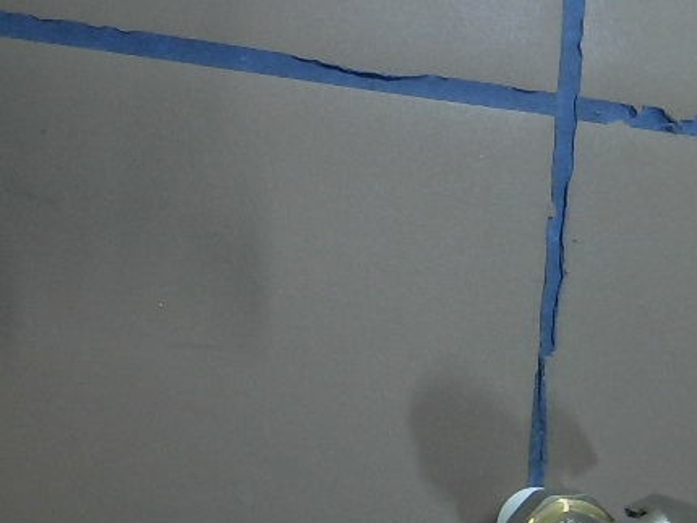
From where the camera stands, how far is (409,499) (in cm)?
29.5

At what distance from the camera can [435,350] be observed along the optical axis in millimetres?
301

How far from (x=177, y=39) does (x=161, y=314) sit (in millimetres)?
108

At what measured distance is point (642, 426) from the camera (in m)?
0.31

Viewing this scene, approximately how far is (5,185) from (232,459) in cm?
13.4

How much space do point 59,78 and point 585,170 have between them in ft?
0.70

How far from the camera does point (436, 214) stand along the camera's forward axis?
0.31 m

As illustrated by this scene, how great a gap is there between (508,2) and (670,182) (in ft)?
0.34

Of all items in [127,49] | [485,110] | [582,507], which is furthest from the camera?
[485,110]

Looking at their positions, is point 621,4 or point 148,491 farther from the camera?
point 621,4

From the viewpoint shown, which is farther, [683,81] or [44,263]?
[683,81]

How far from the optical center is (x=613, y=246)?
0.32 m

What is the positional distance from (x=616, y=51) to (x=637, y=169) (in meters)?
0.05

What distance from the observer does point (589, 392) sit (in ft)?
1.02

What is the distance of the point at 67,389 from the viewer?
10.99 inches

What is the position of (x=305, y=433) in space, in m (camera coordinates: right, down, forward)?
(-0.017, 0.066, 0.291)

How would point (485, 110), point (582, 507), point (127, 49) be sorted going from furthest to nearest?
point (485, 110) > point (127, 49) > point (582, 507)

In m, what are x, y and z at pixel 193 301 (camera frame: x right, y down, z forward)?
(-0.059, 0.016, 0.289)

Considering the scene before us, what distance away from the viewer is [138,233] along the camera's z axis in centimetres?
28.7

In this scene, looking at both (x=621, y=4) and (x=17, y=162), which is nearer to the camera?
(x=17, y=162)

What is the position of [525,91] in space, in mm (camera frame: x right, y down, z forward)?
(74, -71, 316)

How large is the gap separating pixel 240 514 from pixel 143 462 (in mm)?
42

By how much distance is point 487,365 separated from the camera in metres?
0.30
